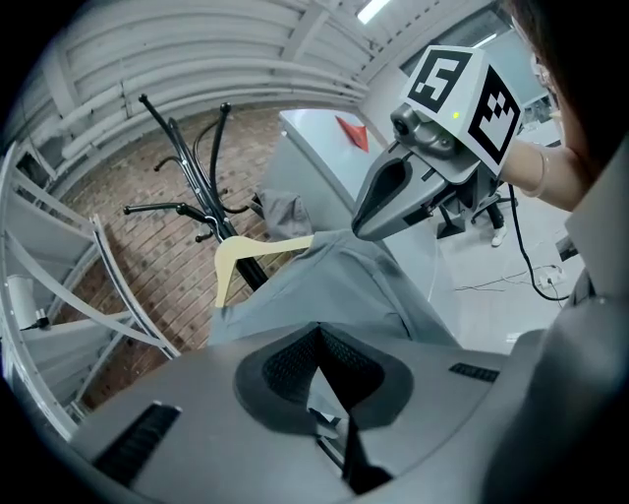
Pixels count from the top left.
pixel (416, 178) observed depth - 4.0 in
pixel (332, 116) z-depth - 17.6 in
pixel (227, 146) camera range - 32.8 in
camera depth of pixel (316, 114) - 15.8 in
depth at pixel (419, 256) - 20.8 in
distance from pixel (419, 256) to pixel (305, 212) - 19.1 in
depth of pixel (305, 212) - 14.6 in
